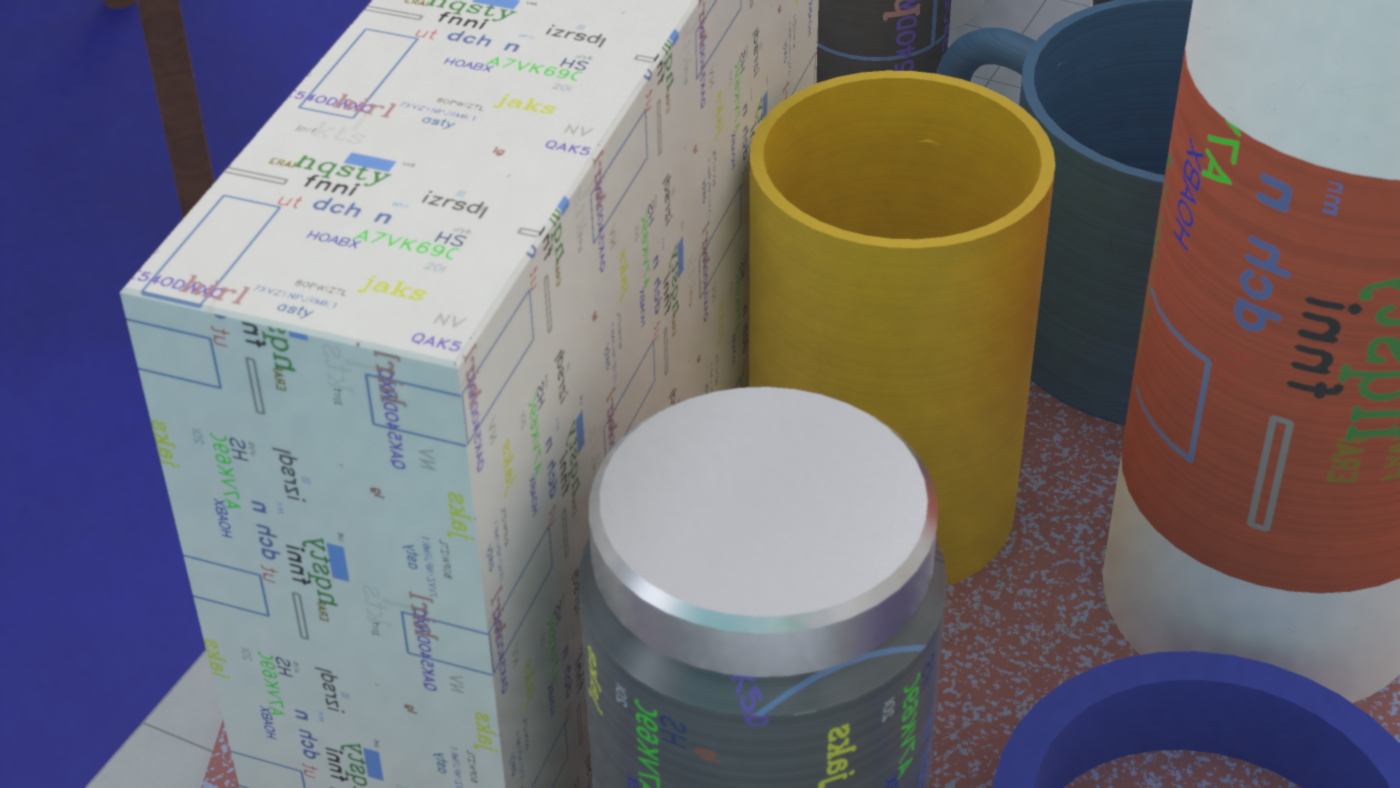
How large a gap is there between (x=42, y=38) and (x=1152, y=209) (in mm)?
1502

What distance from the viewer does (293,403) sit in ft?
1.208

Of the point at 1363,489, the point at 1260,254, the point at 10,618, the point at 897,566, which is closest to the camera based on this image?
the point at 897,566

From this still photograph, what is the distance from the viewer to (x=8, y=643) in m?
1.338

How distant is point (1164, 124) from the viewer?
0.610 meters

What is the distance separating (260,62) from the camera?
181.9 centimetres

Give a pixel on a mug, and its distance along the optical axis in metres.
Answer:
(907, 300), 0.469 metres

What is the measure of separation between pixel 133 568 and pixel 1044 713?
1011 mm

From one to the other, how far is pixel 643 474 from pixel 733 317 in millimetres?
123

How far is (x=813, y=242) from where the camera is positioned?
1.532ft

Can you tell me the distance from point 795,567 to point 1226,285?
0.391ft

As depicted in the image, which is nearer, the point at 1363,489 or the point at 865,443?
the point at 865,443

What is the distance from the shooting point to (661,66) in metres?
0.417

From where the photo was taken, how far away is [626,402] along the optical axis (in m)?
0.442

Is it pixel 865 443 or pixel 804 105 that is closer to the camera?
pixel 865 443

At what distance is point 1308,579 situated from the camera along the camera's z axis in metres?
0.472

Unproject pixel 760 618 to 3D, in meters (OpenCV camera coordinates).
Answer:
(0.010, 0.038, 0.366)

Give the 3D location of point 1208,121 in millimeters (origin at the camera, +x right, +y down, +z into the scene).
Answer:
(98, -53, 423)
